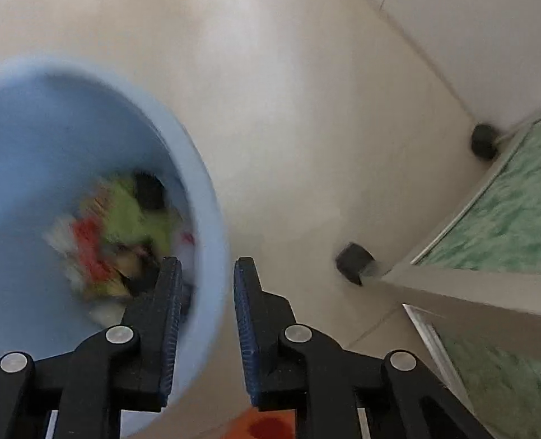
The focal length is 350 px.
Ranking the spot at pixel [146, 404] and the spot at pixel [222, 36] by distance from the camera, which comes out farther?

spot at pixel [222, 36]

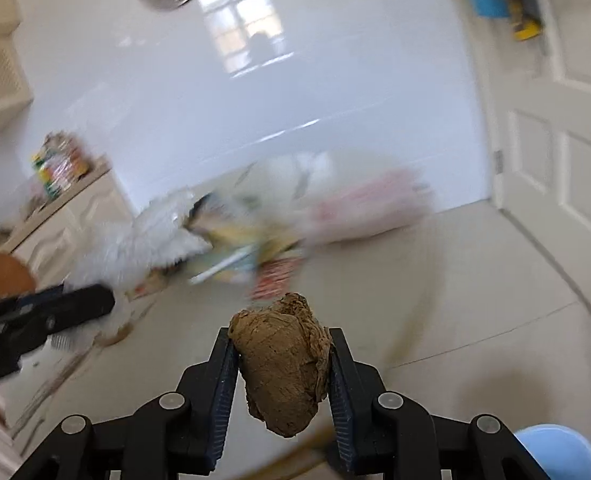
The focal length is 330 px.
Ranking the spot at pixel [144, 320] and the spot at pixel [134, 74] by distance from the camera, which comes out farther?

spot at pixel [134, 74]

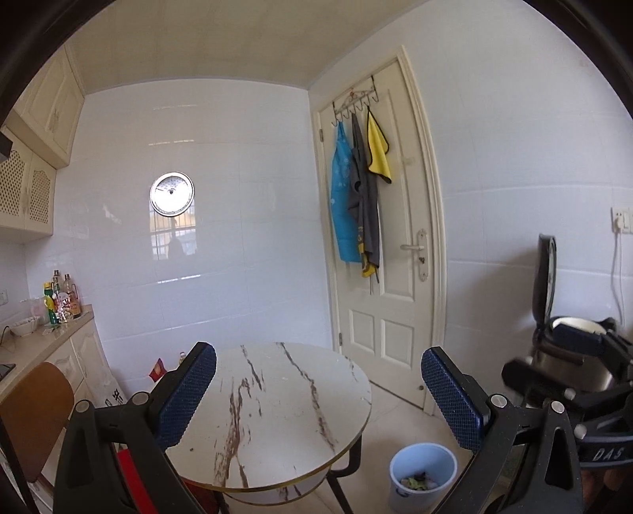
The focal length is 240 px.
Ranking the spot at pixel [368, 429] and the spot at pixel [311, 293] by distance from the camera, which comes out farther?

spot at pixel [311, 293]

